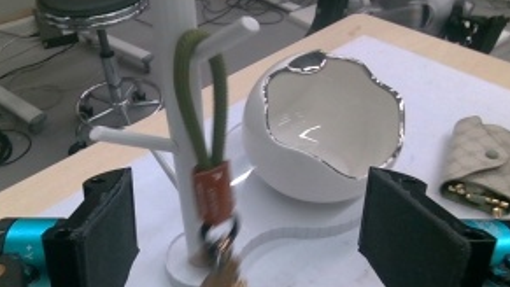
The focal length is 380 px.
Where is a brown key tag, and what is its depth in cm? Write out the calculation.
Location: (211, 181)
Edge pixels: (194, 196), (229, 191)
Span in the image = sqrt((229 - 194)^2 + (196 - 191)^2) = 35 px
Physical span: about 1.9 cm
Distance = focal length * physical span / span in the image = 380 * 1.9 / 35 = 20.6 cm
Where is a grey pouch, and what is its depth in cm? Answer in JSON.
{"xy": [479, 175], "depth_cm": 34.5}
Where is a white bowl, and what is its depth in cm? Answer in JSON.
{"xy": [323, 130], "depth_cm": 36.8}
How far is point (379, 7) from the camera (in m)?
1.665
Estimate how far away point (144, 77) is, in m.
1.687
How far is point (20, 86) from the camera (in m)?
1.674
